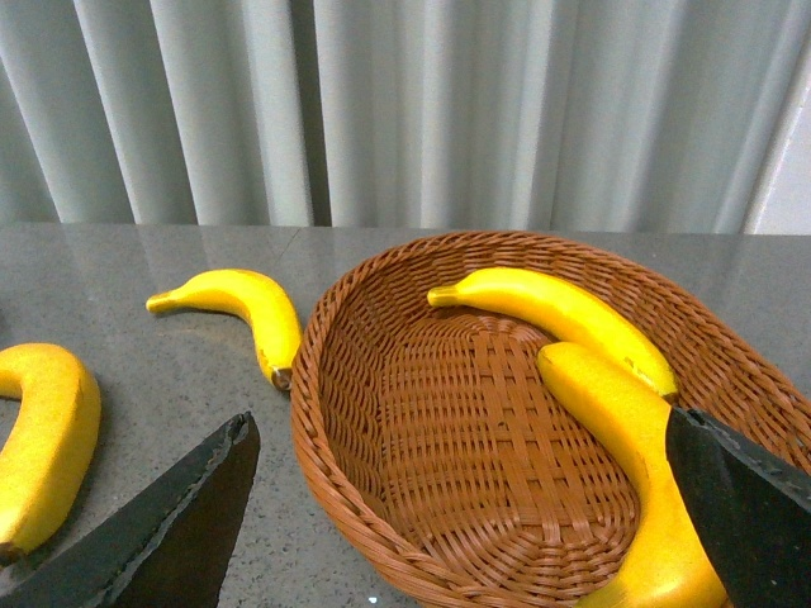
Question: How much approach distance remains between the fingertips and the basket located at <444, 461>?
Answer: 12.5 cm.

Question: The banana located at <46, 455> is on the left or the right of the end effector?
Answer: Left.

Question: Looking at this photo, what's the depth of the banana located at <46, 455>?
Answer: 25.8 cm.

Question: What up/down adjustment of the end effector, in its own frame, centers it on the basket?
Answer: Down 14.4 cm.

